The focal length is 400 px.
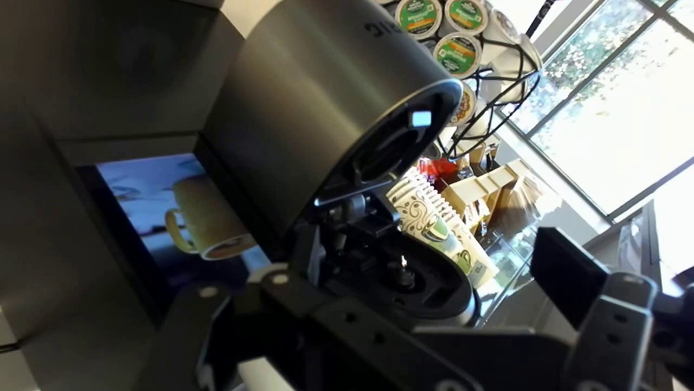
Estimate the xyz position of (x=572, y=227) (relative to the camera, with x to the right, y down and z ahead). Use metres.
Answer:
(1.705, 0.230, 3.057)

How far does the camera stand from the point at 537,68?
1.494 ft

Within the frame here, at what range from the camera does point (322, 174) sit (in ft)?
0.672

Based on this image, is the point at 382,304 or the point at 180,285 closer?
the point at 180,285

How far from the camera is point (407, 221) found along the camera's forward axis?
0.577 m

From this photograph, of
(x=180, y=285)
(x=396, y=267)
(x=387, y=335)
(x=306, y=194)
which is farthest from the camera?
(x=396, y=267)

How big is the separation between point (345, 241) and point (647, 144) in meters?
3.422

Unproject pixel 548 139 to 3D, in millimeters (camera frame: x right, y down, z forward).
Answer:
(1645, -476, 3302)

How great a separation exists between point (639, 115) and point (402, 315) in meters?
3.455

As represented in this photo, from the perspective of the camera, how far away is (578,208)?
3.086m

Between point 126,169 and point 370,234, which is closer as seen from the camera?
point 126,169

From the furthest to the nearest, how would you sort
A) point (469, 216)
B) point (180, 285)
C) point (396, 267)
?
point (469, 216) > point (396, 267) > point (180, 285)

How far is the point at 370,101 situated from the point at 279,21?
69 millimetres

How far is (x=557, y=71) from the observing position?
3169 mm

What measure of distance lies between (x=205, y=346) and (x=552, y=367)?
2.95 inches

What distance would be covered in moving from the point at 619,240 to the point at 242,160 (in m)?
1.202

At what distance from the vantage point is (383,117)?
0.655 ft

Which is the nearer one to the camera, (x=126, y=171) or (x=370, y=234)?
(x=126, y=171)

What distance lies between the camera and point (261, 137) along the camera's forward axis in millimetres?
222

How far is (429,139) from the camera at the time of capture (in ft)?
0.901

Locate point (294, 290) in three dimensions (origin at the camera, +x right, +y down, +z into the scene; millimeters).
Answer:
(-15, 26, 109)

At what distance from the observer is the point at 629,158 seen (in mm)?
2978

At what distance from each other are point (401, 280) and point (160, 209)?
146mm
